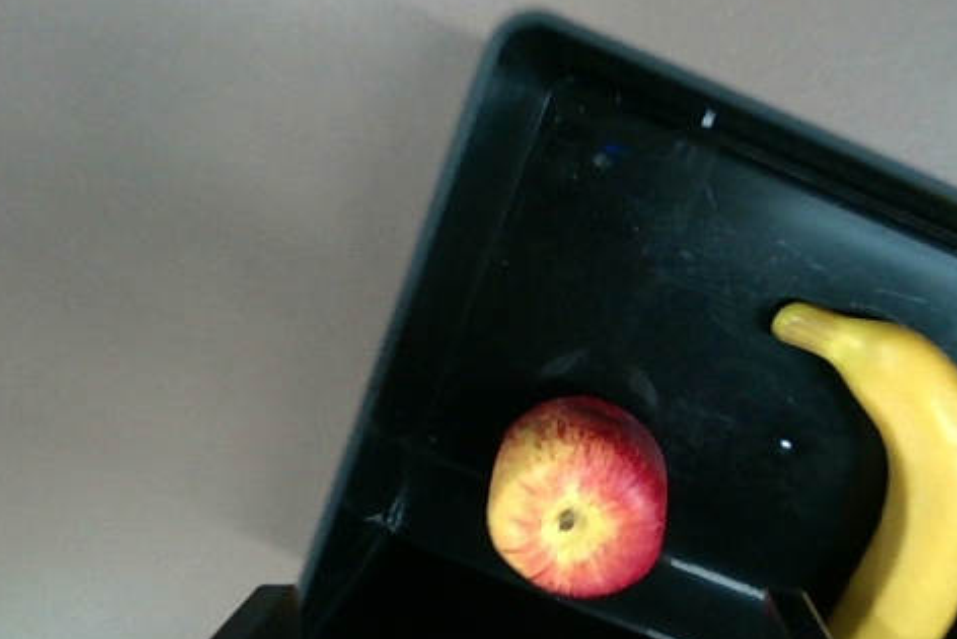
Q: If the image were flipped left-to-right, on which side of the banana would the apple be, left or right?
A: right
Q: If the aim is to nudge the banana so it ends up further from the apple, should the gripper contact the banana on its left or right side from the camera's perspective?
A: left
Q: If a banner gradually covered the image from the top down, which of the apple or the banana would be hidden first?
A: the apple
